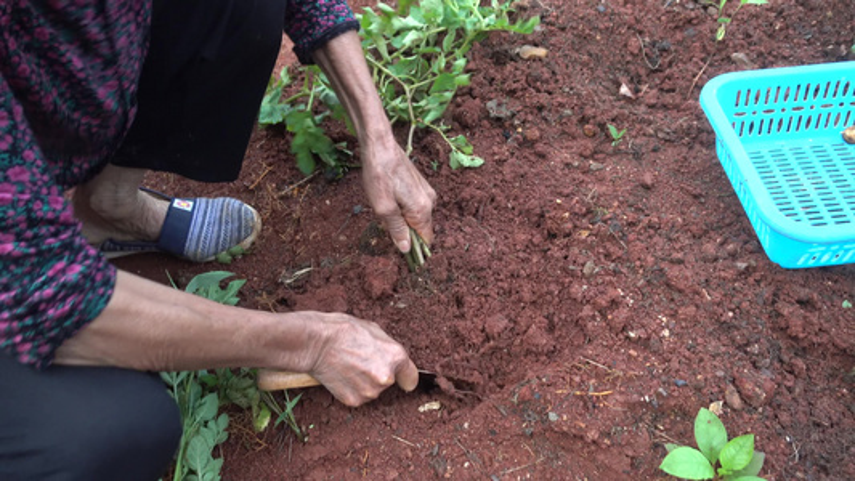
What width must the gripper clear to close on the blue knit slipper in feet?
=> 0.3 feet
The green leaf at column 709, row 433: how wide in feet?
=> 0.1 feet
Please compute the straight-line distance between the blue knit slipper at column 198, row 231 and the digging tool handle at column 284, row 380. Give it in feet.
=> 1.1 feet
